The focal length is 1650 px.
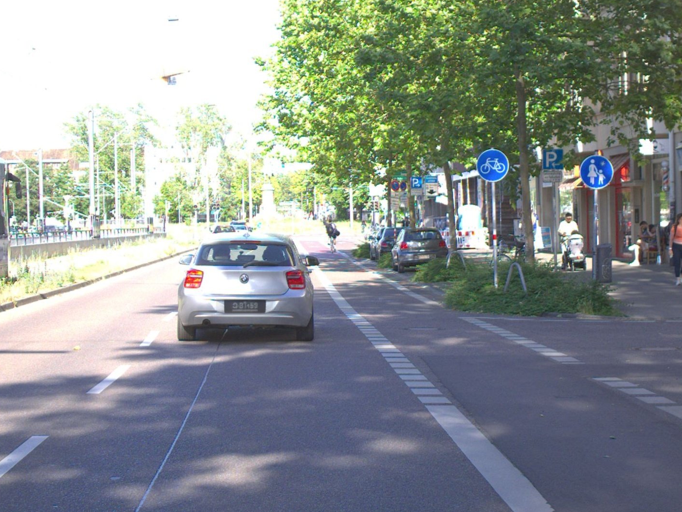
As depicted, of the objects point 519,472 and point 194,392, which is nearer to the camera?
point 519,472

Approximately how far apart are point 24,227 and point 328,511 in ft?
98.0

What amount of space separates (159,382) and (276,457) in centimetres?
537

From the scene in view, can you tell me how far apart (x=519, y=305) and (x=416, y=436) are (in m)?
18.2

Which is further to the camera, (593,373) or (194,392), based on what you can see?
(593,373)

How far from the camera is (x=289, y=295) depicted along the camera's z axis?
798 inches

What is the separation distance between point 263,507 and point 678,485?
8.67 feet

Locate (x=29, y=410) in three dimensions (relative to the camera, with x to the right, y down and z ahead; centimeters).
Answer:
(-255, 126, 1346)

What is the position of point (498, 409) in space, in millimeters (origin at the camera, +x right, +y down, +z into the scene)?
(1309, 1271, 13775)

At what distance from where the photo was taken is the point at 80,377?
16409 mm

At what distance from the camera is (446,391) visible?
1520cm

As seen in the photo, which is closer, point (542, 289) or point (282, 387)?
point (282, 387)

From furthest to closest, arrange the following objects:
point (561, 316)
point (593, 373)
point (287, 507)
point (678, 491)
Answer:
point (561, 316), point (593, 373), point (678, 491), point (287, 507)

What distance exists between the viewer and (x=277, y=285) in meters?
20.2

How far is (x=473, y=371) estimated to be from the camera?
17537 mm

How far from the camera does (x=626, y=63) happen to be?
33232mm

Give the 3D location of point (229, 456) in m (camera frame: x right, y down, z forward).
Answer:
(-0.73, 1.31, 10.80)

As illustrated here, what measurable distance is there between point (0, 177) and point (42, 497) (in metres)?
26.1

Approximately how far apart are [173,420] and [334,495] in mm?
3831

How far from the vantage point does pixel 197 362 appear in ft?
60.3

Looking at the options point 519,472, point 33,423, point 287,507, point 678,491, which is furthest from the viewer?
point 33,423

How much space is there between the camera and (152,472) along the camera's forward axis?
994cm

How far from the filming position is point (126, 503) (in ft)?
29.0
